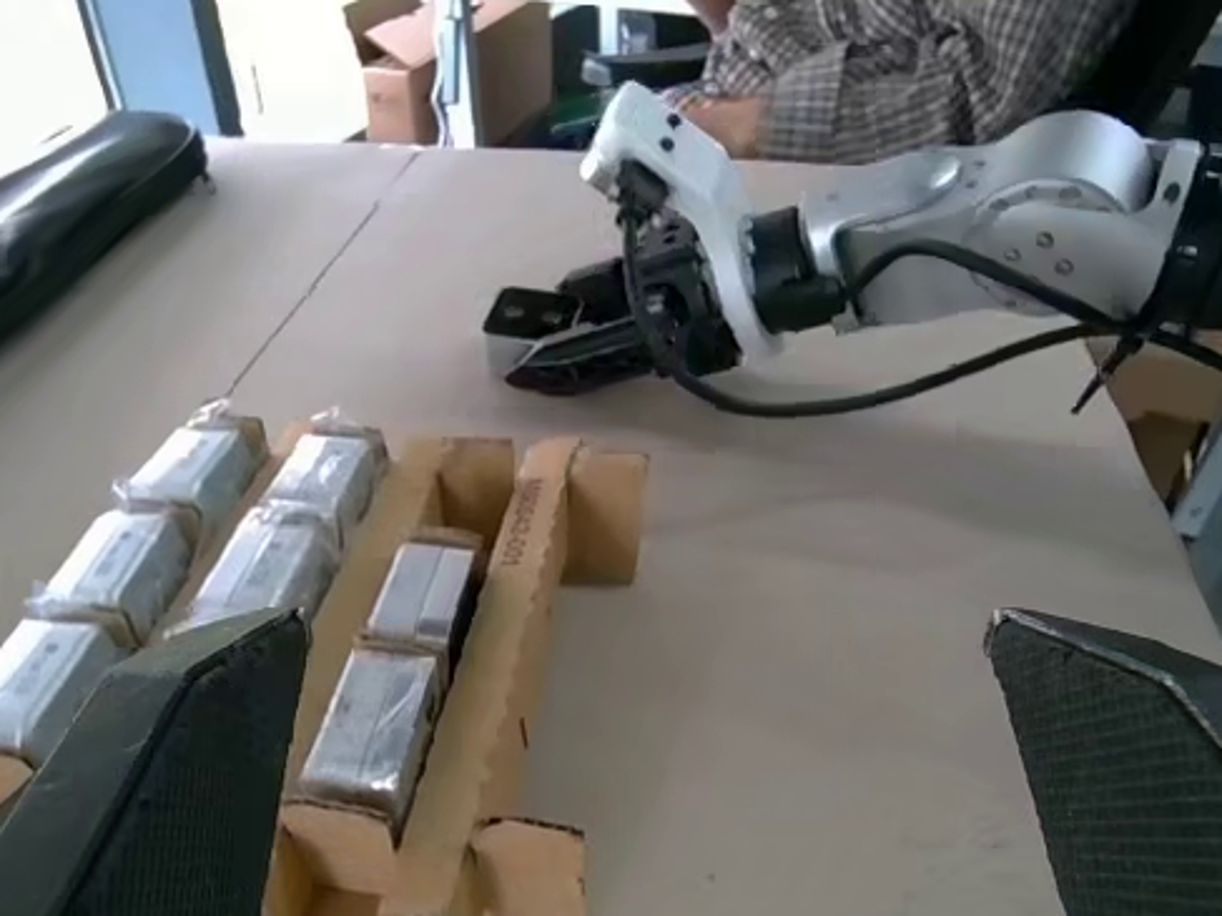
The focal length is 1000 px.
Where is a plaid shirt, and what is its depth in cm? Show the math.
Pixel: (874, 58)
Edge pixels: (708, 63), (1095, 63)
Apparent size = 1095 - 708 = 387 px
Actual size ≈ 33.6 cm
Distance from the camera = focal length × actual size / apparent size = 1000 × 33.6 / 387 = 86.8 cm
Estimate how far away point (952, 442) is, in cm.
39.7
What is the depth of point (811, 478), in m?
0.381
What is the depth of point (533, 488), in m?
0.317
